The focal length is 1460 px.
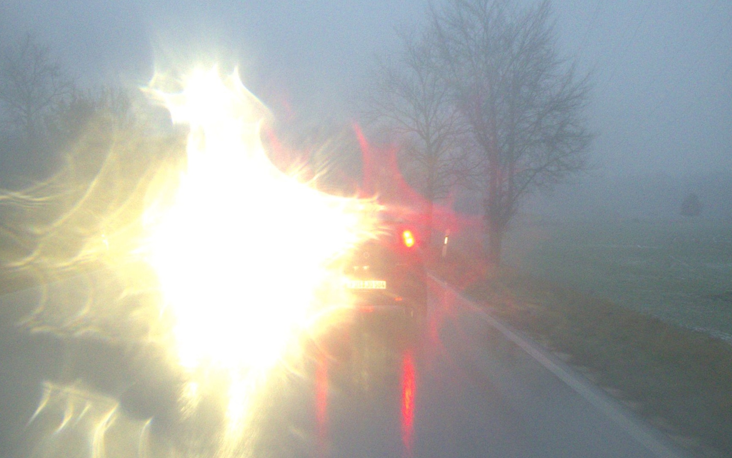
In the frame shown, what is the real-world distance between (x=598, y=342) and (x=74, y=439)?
7.72 m

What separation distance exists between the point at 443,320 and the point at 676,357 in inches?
188

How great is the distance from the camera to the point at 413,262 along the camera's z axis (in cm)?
1869

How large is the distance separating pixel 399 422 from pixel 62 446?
381 inches

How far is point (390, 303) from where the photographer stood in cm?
1868

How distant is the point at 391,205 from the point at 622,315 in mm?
3273

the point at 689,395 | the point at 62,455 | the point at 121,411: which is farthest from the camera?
the point at 689,395

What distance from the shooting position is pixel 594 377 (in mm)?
13693

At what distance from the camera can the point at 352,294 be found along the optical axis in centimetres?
1873

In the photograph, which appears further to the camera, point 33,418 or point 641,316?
point 641,316

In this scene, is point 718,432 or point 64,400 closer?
point 718,432

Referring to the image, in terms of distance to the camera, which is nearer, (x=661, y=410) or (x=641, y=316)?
(x=661, y=410)

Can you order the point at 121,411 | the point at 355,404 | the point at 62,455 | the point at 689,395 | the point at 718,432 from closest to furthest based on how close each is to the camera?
the point at 62,455
the point at 718,432
the point at 121,411
the point at 689,395
the point at 355,404

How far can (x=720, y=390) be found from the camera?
470 inches

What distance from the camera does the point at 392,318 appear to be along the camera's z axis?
737 inches

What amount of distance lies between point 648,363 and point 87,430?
19.8 ft

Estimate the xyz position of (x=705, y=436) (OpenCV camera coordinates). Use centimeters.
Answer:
(231, 140, 995)

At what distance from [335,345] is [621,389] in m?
6.49

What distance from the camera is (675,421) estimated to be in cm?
1061

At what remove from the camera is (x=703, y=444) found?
9.78 metres

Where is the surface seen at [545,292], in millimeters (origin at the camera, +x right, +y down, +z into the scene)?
(2927, 1026, 23821)

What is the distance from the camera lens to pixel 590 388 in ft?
41.9

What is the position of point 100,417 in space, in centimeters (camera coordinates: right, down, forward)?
(-198, 139, 1091)
